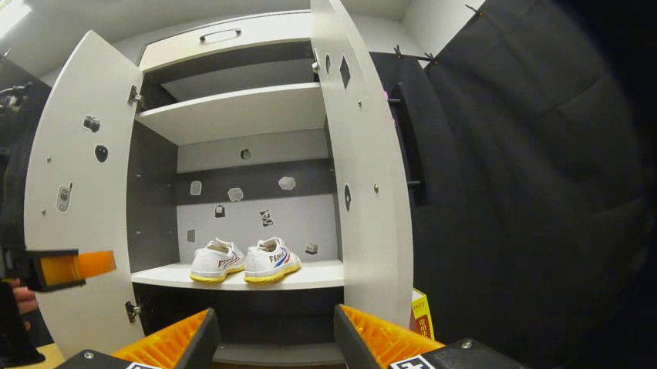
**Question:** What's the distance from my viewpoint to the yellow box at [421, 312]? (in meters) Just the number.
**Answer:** 0.45

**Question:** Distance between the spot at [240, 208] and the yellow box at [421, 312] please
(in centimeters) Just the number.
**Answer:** 60

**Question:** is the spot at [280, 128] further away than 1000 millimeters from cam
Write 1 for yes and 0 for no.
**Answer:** 0

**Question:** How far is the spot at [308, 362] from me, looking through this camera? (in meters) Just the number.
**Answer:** 0.37

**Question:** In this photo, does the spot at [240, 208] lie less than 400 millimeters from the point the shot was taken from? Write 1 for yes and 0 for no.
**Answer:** 0

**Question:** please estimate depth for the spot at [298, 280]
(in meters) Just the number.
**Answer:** 0.44

